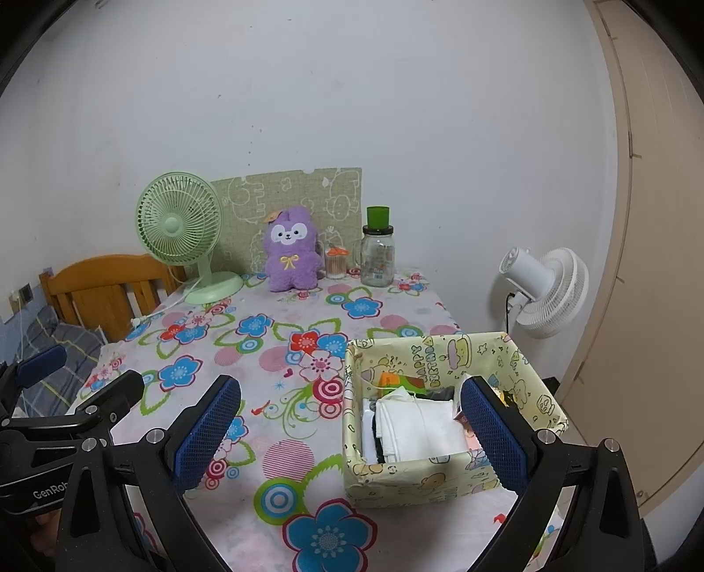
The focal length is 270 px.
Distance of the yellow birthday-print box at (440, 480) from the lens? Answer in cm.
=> 15.9
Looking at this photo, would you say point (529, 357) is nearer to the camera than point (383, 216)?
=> nope
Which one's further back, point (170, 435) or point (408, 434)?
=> point (408, 434)
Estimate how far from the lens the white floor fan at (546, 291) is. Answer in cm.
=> 62.1
